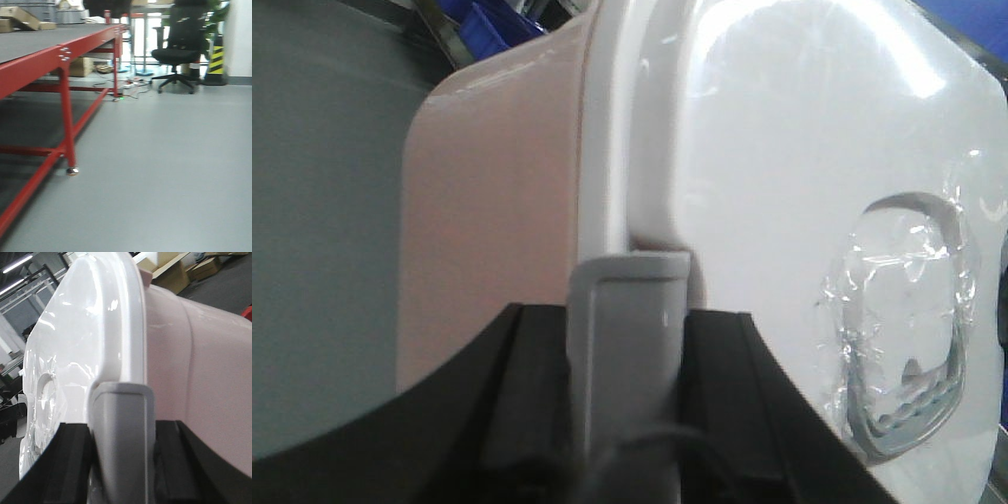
> Can you tell me which is farther away, the grey clip located at (x=119, y=409) or the white bin located at (x=201, y=372)? Use a full sentence.
Of the two, the grey clip located at (x=119, y=409) and the white bin located at (x=201, y=372), the farther is the white bin.
> Judge whether the spot at pixel (x=169, y=371) lies more than 0.1 meters away from the camera. (Y/N)
Y
> Work out which of the spot at pixel (x=250, y=464) and the spot at pixel (x=63, y=396) is closer to the camera. Use a full sentence.
Between the spot at pixel (x=250, y=464) and the spot at pixel (x=63, y=396), the one that comes first in depth is the spot at pixel (x=63, y=396).
> Any idea how far the grey clip located at (x=119, y=409) is from the white bin located at (x=201, y=372)? Use a full sentence.
From the grey clip located at (x=119, y=409) to the white bin located at (x=201, y=372) it is 0.114 meters.
> Find the real distance, not the image one, between the spot at pixel (x=169, y=371) and the spot at pixel (x=63, y=396). Use a full sentence.
A straight line from the spot at pixel (x=169, y=371) to the spot at pixel (x=63, y=396) would be 0.080 meters long.
